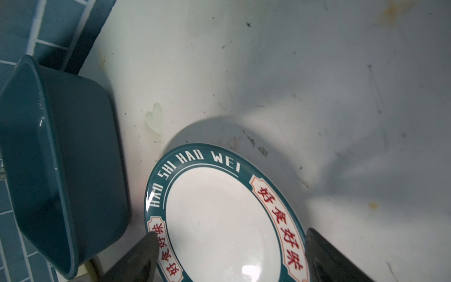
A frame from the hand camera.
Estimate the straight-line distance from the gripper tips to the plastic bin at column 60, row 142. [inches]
7.5 in.
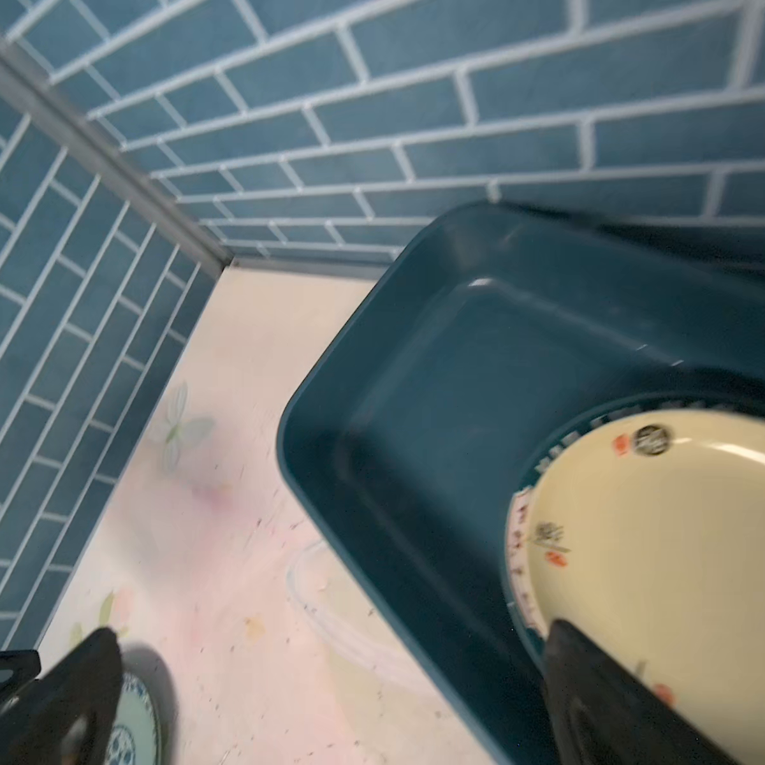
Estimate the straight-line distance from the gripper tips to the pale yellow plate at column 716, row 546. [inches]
9.5 in.
